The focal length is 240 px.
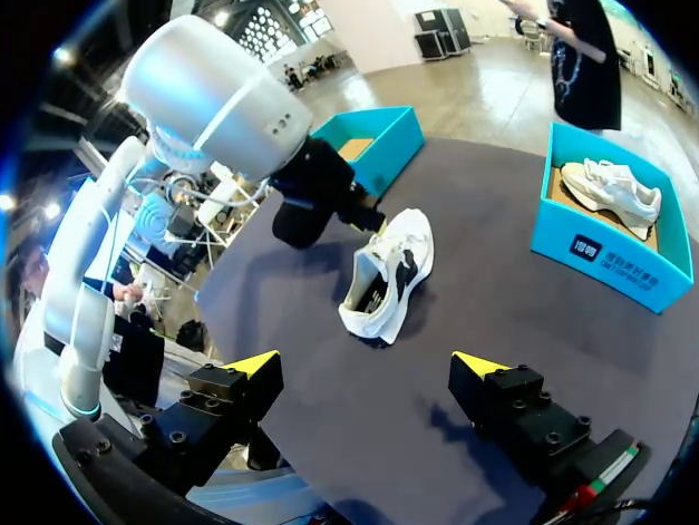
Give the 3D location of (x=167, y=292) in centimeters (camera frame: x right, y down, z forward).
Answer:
(-354.9, 53.6, 352.9)

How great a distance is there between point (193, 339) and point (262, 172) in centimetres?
256.4

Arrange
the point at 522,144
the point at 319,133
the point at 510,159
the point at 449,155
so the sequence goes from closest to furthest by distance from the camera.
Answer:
the point at 510,159 < the point at 449,155 < the point at 319,133 < the point at 522,144

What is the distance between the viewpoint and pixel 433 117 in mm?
2215

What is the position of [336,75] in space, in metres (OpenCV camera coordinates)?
(-0.562, -6.023, 5.774)

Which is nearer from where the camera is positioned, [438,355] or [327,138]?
[438,355]

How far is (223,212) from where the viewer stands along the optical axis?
3.216m

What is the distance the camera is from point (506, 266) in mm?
371

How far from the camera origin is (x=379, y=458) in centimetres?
30.0

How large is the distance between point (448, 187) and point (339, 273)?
0.349 m

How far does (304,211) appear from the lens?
0.807 feet

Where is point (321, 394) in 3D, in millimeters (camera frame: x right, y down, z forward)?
(-60, 264, 418)

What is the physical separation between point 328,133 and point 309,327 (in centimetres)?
73.1

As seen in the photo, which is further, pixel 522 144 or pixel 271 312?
pixel 522 144

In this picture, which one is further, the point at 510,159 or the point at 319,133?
the point at 319,133

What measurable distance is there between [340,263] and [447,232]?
26.2cm

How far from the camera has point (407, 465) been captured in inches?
10.77

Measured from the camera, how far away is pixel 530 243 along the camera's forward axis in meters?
0.365

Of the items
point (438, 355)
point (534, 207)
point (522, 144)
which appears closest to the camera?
point (438, 355)

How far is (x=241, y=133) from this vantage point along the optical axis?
0.501 ft

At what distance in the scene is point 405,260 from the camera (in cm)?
40.7

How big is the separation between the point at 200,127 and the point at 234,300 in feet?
2.225

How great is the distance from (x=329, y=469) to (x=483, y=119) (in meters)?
2.836
